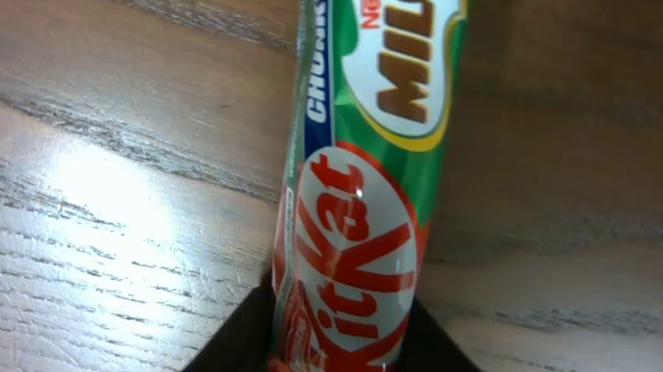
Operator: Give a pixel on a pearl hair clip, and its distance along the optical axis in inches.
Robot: Not visible.
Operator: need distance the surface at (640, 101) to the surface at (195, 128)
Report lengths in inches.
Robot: Approximately 3.5in.
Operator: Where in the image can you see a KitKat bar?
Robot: (366, 167)
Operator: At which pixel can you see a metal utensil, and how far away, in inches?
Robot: Metal utensil not visible.
